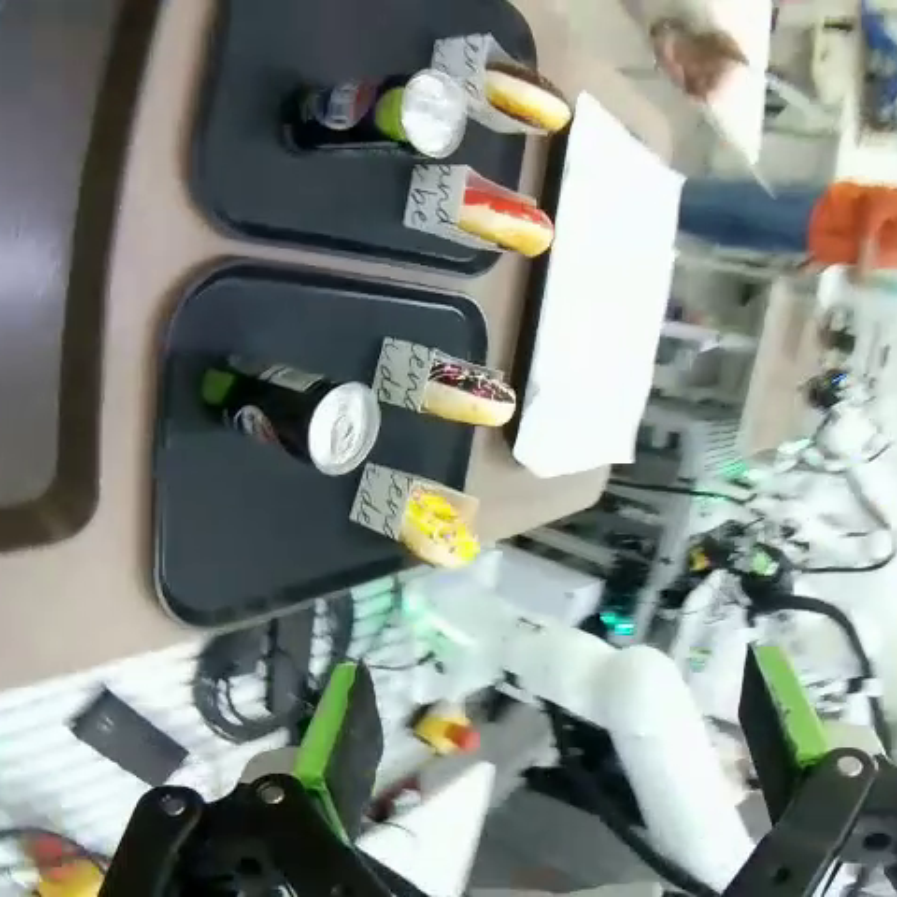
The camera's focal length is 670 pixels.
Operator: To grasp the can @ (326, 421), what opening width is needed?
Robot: Approximately 4.5 cm.
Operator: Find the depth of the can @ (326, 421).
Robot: Approximately 35.7 cm.
